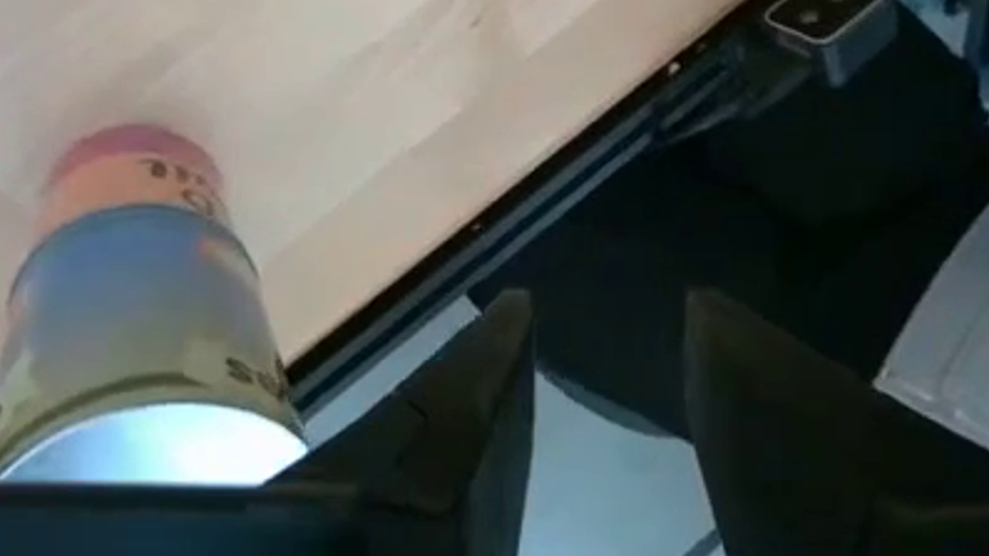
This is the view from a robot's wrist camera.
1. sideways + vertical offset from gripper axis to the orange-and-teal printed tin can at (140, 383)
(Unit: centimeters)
Left: 8.9 cm, down: 3.8 cm.
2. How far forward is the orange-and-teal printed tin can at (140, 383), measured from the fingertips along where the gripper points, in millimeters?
40 mm.
